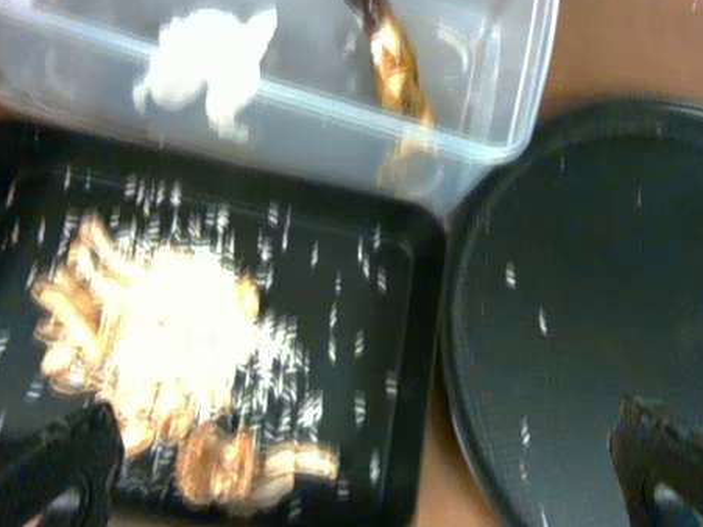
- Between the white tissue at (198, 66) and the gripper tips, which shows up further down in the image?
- The gripper tips are further down in the image.
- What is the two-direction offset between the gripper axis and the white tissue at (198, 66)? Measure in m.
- Go 0.078 m left and 0.045 m up.
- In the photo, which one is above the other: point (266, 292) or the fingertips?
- Point (266, 292) appears above the fingertips in the photo.
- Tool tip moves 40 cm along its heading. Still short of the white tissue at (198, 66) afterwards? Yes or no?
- no
